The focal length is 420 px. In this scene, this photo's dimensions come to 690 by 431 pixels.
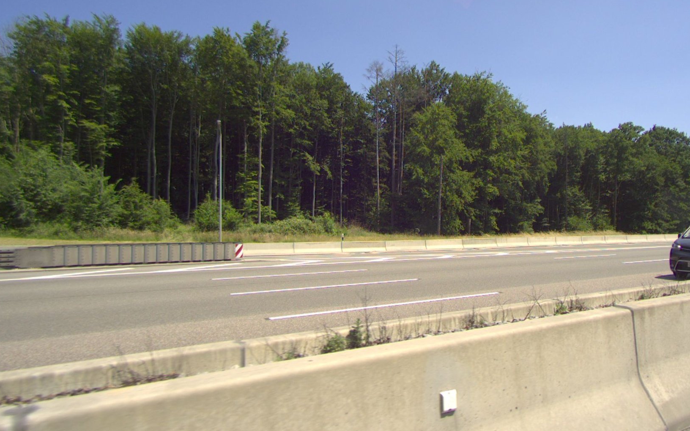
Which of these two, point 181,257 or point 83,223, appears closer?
point 181,257

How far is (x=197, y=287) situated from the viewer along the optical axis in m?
11.6

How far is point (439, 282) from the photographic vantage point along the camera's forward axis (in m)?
11.9

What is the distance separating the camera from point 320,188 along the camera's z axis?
79708 millimetres

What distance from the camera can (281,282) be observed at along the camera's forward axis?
40.4 ft

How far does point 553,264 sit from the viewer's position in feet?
54.3

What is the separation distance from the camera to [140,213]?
41.2 meters

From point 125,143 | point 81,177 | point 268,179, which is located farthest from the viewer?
point 125,143

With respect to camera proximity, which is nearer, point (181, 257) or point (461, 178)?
point (181, 257)

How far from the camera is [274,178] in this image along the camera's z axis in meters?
66.1

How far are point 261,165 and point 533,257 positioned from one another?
5803 cm

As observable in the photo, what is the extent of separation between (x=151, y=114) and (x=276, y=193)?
22.3m

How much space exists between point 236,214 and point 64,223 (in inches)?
579

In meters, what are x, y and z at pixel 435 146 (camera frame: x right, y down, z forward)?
(12.78, -9.31, 57.96)

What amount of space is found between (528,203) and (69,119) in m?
74.8

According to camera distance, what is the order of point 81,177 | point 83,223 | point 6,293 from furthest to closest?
point 81,177 > point 83,223 > point 6,293

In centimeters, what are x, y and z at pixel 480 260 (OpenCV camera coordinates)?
(623, 202, 1886)

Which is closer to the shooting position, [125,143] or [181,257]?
[181,257]

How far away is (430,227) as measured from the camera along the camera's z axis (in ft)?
186

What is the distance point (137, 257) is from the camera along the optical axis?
782 inches

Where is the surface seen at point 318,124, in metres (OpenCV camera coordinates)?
(-4.11, -14.01, 67.21)

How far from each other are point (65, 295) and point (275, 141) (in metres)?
58.2

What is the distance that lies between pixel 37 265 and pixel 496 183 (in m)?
59.9
